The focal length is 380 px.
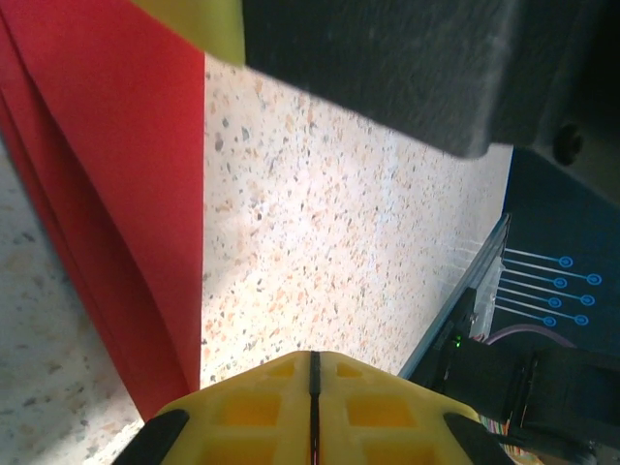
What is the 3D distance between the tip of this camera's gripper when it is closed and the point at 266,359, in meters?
0.049

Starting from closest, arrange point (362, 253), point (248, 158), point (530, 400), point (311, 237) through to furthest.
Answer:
point (248, 158), point (311, 237), point (362, 253), point (530, 400)

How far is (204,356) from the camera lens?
11.1 cm

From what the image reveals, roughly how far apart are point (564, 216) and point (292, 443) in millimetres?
619

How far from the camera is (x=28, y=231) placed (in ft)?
0.223

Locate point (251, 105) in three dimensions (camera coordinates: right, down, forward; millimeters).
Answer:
(-16, -35, 105)

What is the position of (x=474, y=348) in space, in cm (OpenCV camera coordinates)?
(14.9, 10.6, 34.1)

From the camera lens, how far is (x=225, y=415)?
66 mm

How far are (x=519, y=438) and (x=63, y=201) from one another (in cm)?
34.8

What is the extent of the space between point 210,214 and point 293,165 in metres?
0.036

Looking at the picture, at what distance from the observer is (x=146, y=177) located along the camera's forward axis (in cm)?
8.3

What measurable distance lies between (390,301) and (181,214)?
16.9 centimetres

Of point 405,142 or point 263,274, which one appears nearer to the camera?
point 263,274

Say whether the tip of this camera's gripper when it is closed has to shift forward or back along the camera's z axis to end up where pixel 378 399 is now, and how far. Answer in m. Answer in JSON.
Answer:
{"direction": "back", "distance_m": 0.023}

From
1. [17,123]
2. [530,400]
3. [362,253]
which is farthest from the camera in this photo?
[530,400]

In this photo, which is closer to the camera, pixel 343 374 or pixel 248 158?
pixel 343 374

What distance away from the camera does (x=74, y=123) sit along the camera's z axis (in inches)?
2.71

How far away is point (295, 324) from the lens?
0.488ft

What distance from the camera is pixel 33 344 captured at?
0.238 ft

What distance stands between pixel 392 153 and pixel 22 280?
0.160m

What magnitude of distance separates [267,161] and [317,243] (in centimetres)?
4.5

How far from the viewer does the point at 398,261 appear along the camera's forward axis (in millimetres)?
228

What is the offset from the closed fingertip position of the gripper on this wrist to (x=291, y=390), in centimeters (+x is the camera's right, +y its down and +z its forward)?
(-0.5, -0.5, -2.4)

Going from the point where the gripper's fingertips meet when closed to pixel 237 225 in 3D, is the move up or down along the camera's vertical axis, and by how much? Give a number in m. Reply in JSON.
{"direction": "up", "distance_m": 0.036}

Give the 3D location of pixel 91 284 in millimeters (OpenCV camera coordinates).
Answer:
(-45, 11, 77)

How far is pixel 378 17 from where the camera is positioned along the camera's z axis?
42mm

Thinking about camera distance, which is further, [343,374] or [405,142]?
[405,142]
